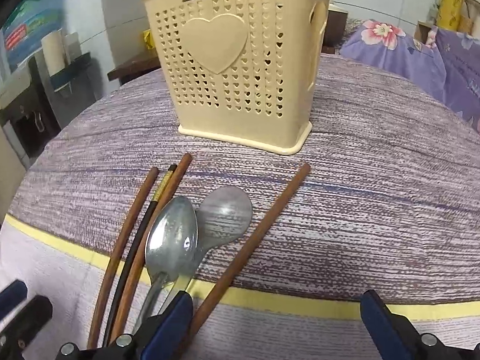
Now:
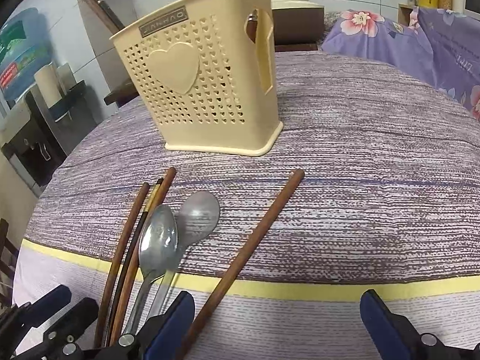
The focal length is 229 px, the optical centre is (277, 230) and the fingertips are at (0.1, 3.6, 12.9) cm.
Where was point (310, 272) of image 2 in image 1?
[348, 289]
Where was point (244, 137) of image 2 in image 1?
[276, 132]
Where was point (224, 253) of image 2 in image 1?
[253, 261]
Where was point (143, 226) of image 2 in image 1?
[153, 218]
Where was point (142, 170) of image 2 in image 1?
[150, 152]
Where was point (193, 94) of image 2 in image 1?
[228, 75]
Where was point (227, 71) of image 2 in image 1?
[277, 56]
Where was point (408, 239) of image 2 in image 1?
[436, 262]
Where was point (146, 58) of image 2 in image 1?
[181, 25]
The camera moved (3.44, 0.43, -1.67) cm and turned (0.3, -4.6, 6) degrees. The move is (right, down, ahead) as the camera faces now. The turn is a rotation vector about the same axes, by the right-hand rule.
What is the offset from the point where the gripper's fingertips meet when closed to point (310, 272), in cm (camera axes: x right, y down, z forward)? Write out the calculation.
Match in image 1: (348, 289)
Lens distortion: small
With the camera's turn undone = (348, 289) rotated by (-0.3, 4.6, -6) degrees = (375, 283)
Disparity in x = 375 - 310 = 65 px
Pixels from centre = 375 - 277 = 98 px
Depth = (focal length * move right - pixels from centre * move ahead) / disparity = (229 * 3.44 - 98 * (-1.67)) / 65 = (787.76 - (-163.66)) / 65 = 951.42 / 65 = 14.6 cm
Right of the camera = (x - centre x) * depth / focal length = (310 - 277) * 14.6 / 229 = 2.1 cm
Down from the camera = (y - centre y) * depth / focal length = (272 - 230) * 14.6 / 229 = 2.7 cm
Offset = (right, down, depth) - fingertips = (2.1, 2.7, 14.6) - (0.1, 3.6, 12.9) = (2.0, -0.9, 1.7) cm
If I closed now, would that point be between the fingertips? no
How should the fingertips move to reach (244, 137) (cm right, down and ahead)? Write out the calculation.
Match in image 1: (276, 132)
Lens distortion: small
With the camera's turn undone = (276, 132) rotated by (-0.3, 4.6, -6) degrees = (284, 133)
Disparity in x = 284 - 244 = 40 px
Pixels from centre = 284 - 277 = 7 px
Depth = (focal length * move right - pixels from centre * move ahead) / disparity = (229 * 3.44 - 7 * (-1.67)) / 40 = (787.76 - (-11.69)) / 40 = 799.45 / 40 = 20.0 cm
Right of the camera: about -3.1 cm
Down from the camera: about -8.7 cm
Offset = (right, down, depth) - fingertips = (-3.1, -8.7, 20.0) - (0.1, 3.6, 12.9) = (-3.2, -12.3, 7.1) cm
If I closed now, would that point be between the fingertips? no
